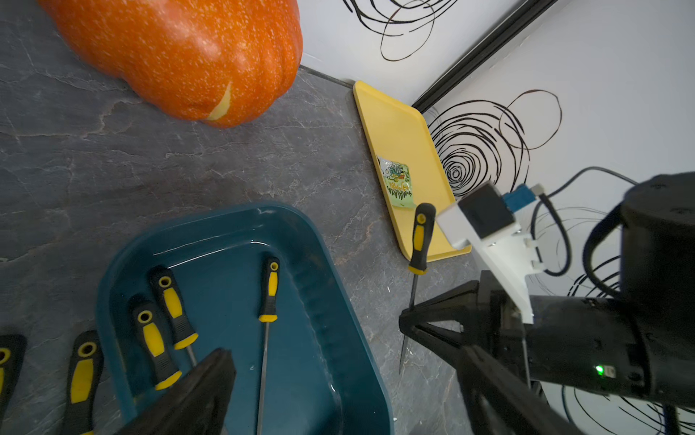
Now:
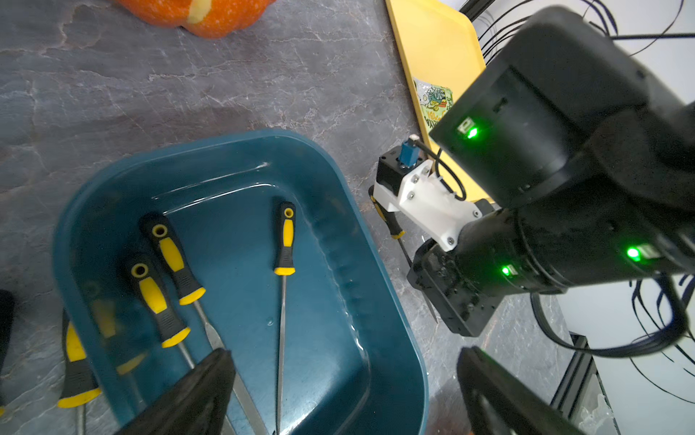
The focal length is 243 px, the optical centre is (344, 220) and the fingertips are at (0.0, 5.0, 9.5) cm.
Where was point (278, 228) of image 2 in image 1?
[265, 279]
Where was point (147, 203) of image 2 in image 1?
[157, 257]
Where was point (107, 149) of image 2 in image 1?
[125, 212]
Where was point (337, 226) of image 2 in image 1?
[315, 278]
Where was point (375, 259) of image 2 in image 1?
[348, 307]
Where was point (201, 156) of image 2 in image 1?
[210, 221]
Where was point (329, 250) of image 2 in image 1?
[307, 299]
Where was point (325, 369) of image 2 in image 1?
[301, 413]
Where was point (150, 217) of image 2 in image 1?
[158, 270]
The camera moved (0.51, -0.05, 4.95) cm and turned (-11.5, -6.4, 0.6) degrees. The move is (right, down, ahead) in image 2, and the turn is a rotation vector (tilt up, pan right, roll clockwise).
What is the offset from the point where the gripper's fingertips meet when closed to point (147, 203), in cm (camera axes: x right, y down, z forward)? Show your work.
Match in image 1: (157, 257)
Lens distortion: small
With the camera's turn undone = (157, 257) rotated by (11.5, 6.4, -0.6) degrees = (199, 209)
Parallax in x = 199 - 147 = 52 px
Pixels from centre = 199 - 344 = -145 px
Depth = (focal length * move right - pixels from centre * move ahead) / parallax = (243 * 0.51 - (-145) * 4.95) / 52 = (123.93 - (-717.75)) / 52 = 841.68 / 52 = 16.2 cm
Right of the camera = (x - centre x) * depth / focal length = (147 - 344) * 16.2 / 243 = -13.1 cm
Down from the camera = (y - centre y) * depth / focal length = (203 - 220) * 16.2 / 243 = -1.1 cm
Offset = (right, down, depth) - fingertips = (-13.1, -1.1, 16.2) - (0.0, 5.0, 9.5) = (-13.1, -6.1, 6.7) cm
Between the fingers? no
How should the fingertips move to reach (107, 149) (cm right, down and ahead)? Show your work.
Match in image 1: (125, 212)
Lens distortion: small
With the camera's turn undone = (125, 212) rotated by (11.5, 6.4, -0.6) degrees = (165, 167)
Parallax in x = 165 - 107 = 58 px
Pixels from centre = 165 - 344 = -179 px
Depth = (focal length * move right - pixels from centre * move ahead) / parallax = (243 * 0.51 - (-179) * 4.95) / 58 = (123.93 - (-886.05)) / 58 = 1009.98 / 58 = 17.4 cm
Right of the camera ≈ -17.0 cm
Down from the camera ≈ -4.7 cm
Offset = (right, down, depth) - fingertips = (-17.0, -4.7, 17.4) - (0.0, 5.0, 9.5) = (-17.0, -9.7, 7.9) cm
Between the fingers? no
